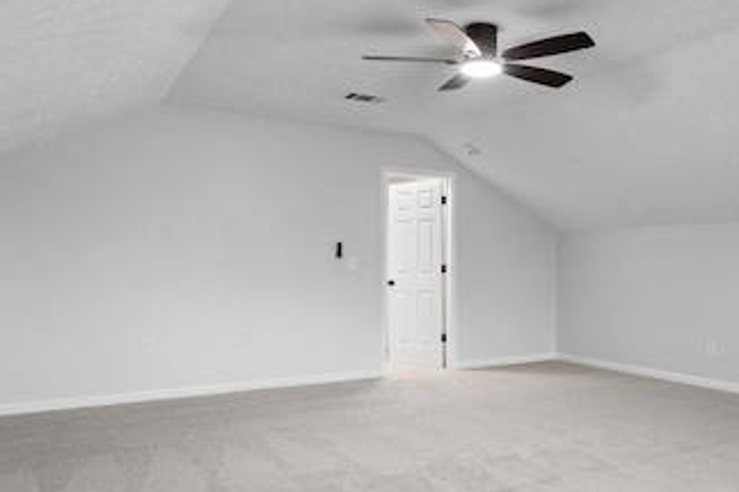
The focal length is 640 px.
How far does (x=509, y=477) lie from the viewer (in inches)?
133

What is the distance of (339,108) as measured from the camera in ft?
19.3

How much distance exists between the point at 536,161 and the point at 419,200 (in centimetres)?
161

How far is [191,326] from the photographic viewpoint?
597 centimetres

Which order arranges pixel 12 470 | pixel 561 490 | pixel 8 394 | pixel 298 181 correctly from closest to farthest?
pixel 561 490, pixel 12 470, pixel 8 394, pixel 298 181

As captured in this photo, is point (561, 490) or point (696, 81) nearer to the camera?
point (561, 490)

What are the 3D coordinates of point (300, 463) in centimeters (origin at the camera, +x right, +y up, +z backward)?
(-38, -128, -376)

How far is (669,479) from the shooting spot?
3219 millimetres

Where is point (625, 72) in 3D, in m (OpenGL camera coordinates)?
(1.82, 1.22, -4.43)

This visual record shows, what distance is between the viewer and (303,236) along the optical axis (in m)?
6.43

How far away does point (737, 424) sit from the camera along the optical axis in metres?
4.28

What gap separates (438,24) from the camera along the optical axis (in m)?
3.21

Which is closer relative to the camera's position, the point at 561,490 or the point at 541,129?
the point at 561,490

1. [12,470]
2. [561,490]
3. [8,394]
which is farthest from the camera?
[8,394]

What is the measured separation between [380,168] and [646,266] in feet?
9.64

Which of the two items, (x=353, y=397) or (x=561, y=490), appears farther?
(x=353, y=397)

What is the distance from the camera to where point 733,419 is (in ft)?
14.5

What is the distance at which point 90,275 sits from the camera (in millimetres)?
5683

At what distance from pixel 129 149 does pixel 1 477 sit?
2961 mm

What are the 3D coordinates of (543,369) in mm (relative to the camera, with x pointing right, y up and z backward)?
(1953, -1382, -6870)

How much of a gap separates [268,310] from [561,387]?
2871mm

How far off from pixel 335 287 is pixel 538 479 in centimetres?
355

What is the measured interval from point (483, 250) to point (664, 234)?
6.50 feet
